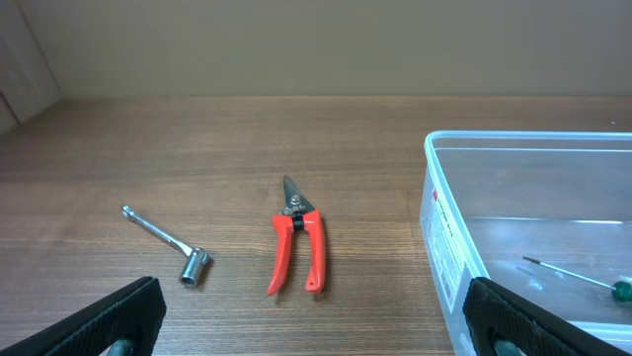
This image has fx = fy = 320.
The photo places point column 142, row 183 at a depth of 41 cm.
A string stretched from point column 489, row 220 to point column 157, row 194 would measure 38 cm.
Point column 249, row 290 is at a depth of 28 cm.
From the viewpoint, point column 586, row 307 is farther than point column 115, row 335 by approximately 18 cm.
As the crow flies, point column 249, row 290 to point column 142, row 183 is 23 cm.
